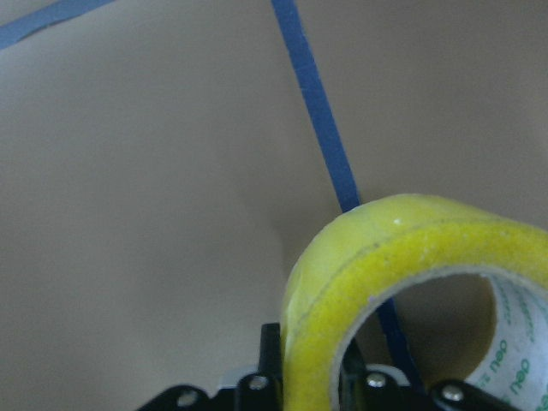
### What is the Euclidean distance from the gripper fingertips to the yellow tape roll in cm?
6.7 cm

